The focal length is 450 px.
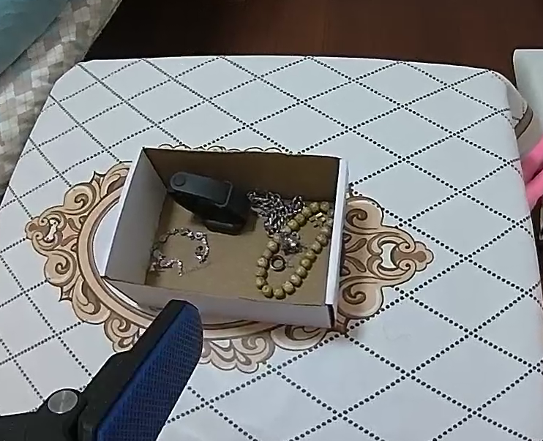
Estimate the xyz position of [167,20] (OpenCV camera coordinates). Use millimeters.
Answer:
(-346, -588, 1265)

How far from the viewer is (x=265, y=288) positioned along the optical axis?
37.5 cm

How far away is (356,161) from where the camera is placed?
1.399 feet

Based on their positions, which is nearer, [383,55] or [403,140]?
[403,140]

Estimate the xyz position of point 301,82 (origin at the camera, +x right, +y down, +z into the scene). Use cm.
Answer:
(2.9, -15.1, 48.1)

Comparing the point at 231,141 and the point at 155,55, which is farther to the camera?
the point at 155,55

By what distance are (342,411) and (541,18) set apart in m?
1.329

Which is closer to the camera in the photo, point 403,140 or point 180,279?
point 180,279

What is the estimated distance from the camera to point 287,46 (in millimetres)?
1150

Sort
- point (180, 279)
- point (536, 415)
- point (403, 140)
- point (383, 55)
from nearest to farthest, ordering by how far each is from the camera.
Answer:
point (536, 415) < point (180, 279) < point (403, 140) < point (383, 55)

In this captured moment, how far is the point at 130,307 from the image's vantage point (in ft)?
1.295

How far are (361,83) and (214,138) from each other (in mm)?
170

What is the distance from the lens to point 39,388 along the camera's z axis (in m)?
0.370

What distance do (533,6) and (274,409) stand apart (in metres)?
1.398

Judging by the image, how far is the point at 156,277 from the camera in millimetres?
401

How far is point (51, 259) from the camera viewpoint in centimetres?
42.8

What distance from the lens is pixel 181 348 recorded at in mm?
106

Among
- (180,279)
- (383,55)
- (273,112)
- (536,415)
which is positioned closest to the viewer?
(536,415)

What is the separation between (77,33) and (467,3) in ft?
3.642

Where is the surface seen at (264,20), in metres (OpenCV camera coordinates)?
(-0.040, -0.564, 1.209)

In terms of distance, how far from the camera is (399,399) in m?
0.327

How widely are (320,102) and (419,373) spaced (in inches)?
11.33

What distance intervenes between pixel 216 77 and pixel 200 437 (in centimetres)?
37.5
